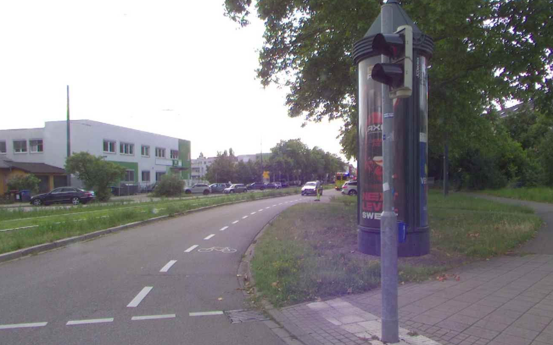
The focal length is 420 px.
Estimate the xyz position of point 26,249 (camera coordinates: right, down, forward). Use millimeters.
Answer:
(-5145, 1543, 8646)

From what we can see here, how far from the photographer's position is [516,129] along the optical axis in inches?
2479

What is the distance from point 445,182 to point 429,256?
26.3m

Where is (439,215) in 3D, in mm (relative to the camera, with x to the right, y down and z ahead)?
(6076, 1526, 15298)

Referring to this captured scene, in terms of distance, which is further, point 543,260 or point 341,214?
point 341,214

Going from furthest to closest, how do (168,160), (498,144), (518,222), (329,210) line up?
1. (168,160)
2. (498,144)
3. (329,210)
4. (518,222)

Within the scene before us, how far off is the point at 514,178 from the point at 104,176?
37.1 meters

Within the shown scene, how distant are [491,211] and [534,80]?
7.97 metres

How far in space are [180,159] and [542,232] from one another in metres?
68.7

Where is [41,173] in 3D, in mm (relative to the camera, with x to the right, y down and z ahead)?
(-25321, 165, 45329)

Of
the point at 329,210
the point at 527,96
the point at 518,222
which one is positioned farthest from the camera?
the point at 329,210

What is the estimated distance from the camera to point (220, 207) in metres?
23.7

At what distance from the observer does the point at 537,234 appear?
12054 millimetres

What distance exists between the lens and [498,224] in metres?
13.4

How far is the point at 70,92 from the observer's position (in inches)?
1675

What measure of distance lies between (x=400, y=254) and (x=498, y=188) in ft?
114

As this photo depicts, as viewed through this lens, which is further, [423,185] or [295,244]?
[295,244]

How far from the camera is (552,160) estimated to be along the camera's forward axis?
32547mm

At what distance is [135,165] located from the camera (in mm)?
62361

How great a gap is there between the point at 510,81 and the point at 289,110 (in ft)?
35.6

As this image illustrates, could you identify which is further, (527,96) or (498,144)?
(498,144)

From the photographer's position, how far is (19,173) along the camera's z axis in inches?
1553

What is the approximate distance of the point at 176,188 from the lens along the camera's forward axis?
166 ft
